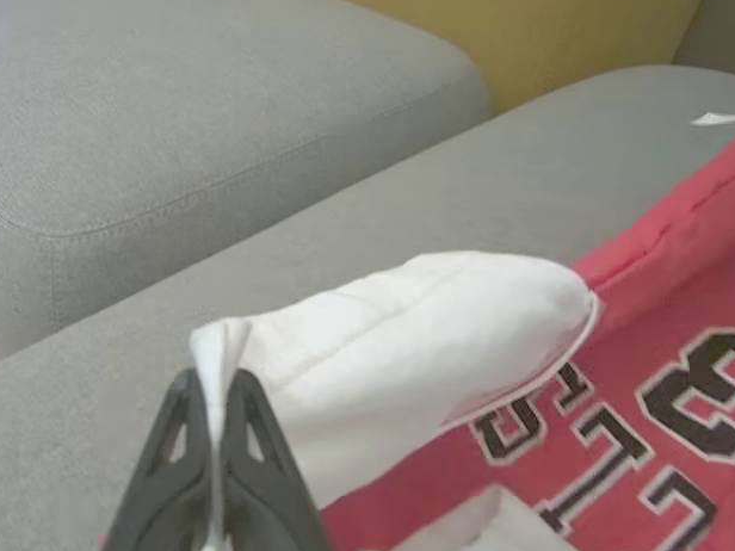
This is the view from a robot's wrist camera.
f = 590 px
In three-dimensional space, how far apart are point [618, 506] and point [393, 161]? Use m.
0.424 m

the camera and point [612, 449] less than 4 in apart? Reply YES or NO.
NO

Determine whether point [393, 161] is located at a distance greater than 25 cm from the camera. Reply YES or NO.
YES

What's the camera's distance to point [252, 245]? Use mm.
369 mm

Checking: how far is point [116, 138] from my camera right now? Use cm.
45.7 cm

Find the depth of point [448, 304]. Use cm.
14.8 cm

